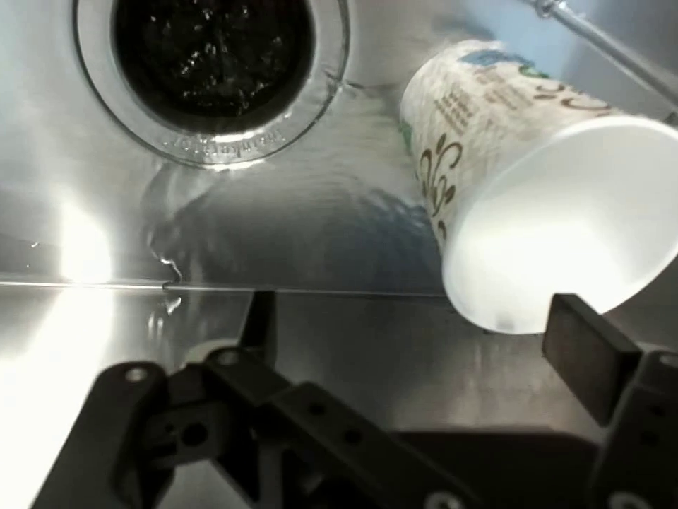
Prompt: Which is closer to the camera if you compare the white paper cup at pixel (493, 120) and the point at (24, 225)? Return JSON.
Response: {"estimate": "white paper cup at pixel (493, 120)"}

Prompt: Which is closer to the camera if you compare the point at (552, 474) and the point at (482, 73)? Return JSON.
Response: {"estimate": "point at (552, 474)"}

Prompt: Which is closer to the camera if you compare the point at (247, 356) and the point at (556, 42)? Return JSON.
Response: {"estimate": "point at (247, 356)"}

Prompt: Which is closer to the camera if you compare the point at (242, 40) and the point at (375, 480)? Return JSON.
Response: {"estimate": "point at (375, 480)"}

